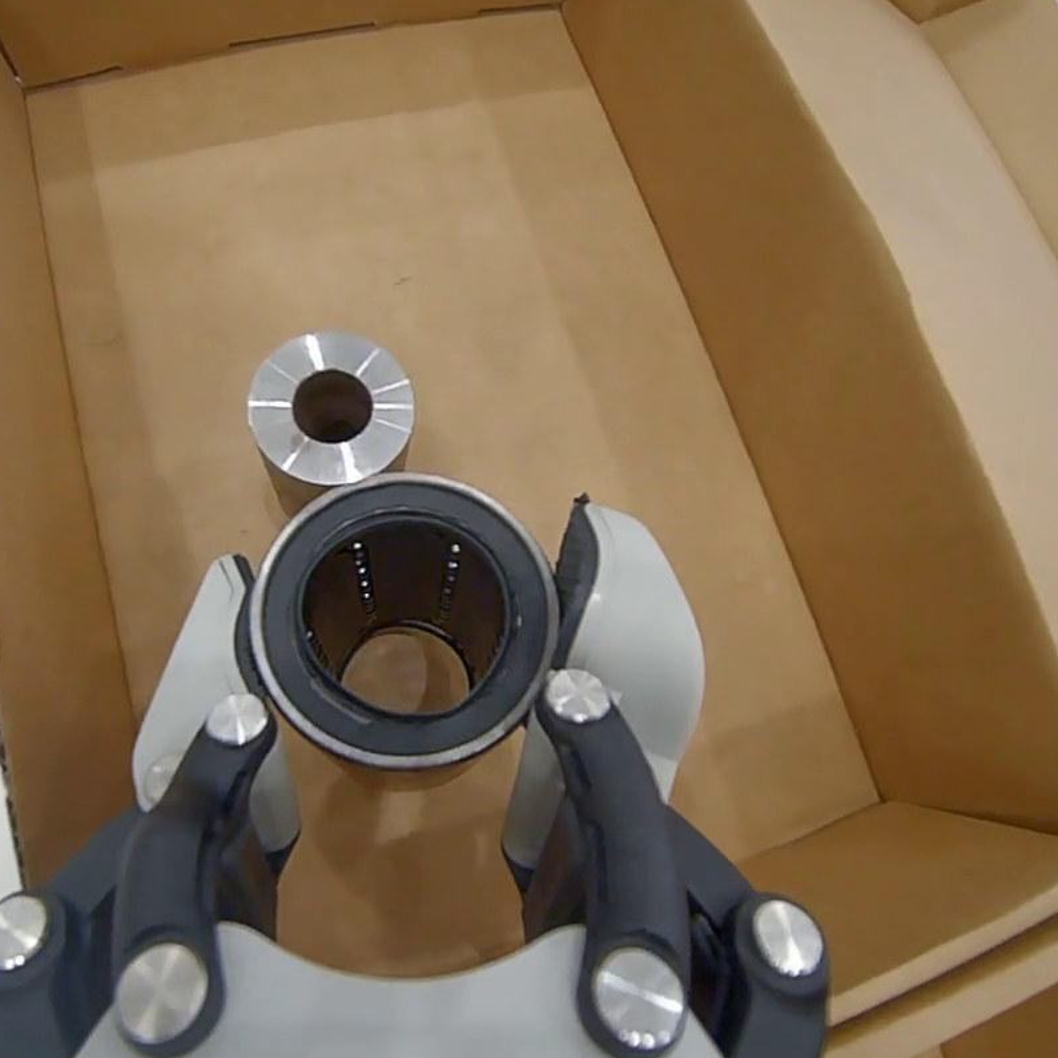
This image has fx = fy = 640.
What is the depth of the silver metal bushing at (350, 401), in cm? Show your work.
True size ≈ 3.6 cm
Endpoints: (256, 440), (408, 378)
Apparent size = sqrt((408 - 256)^2 + (440 - 378)^2) = 164 px
Depth = focal length * true size / apparent size = 640 * 3.6 / 164 = 14.0 cm
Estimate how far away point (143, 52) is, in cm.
21.1
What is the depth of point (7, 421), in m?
0.141
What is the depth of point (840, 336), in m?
0.162
